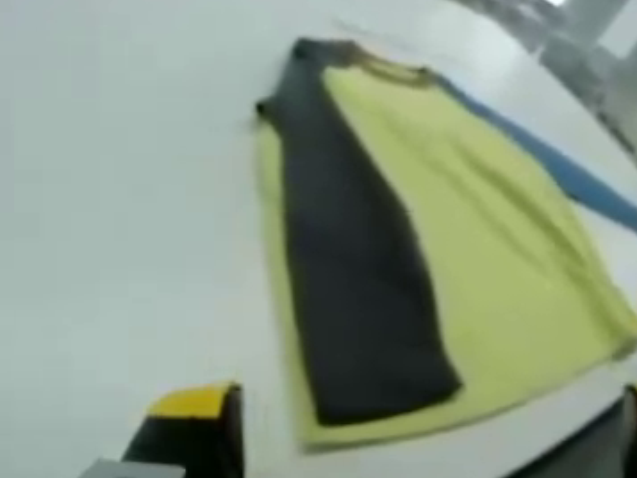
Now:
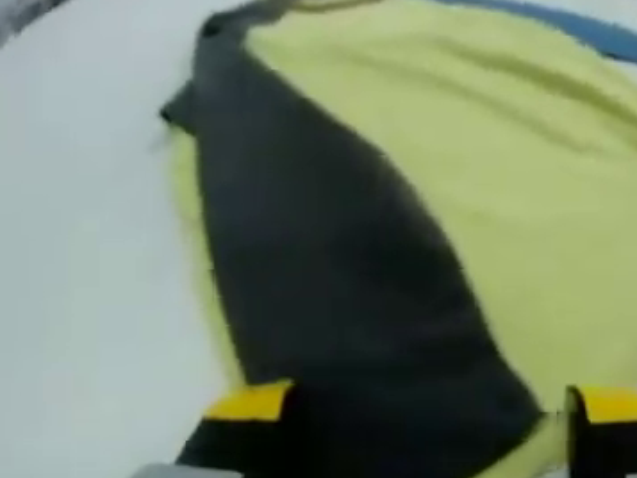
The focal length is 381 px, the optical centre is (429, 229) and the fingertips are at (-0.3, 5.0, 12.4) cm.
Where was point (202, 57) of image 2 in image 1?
[291, 73]
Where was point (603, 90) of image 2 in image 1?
[555, 221]
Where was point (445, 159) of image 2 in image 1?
[439, 230]
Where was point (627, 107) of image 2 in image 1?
[567, 239]
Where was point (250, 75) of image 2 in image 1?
[325, 105]
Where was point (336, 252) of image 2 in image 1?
[363, 262]
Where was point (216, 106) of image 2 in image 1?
[299, 118]
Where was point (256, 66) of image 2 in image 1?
[329, 100]
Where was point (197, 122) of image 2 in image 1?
[284, 125]
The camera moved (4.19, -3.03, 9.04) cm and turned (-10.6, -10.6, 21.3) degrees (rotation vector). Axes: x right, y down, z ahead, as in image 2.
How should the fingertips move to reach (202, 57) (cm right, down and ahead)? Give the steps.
Same point in image 1: (291, 73)
Lens distortion: too large to triangulate
Estimated depth ≈ 22.5 cm
Right of the camera ≈ -17.0 cm
Down from the camera ≈ -12.8 cm
Offset = (right, down, depth) - fingertips = (-17.0, -12.8, 22.5) - (-0.3, 5.0, 12.4) = (-16.7, -17.8, 10.1) cm
Between the fingers? no
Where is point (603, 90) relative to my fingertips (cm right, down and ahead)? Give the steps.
Same point in image 1: (555, 221)
Lens distortion: too large to triangulate
Estimated depth ≈ 25.1 cm
Right of the camera ≈ 13.1 cm
Down from the camera ≈ -10.5 cm
Offset = (right, down, depth) - fingertips = (13.1, -10.5, 25.1) - (-0.3, 5.0, 12.4) = (13.4, -15.5, 12.7) cm
Between the fingers? no
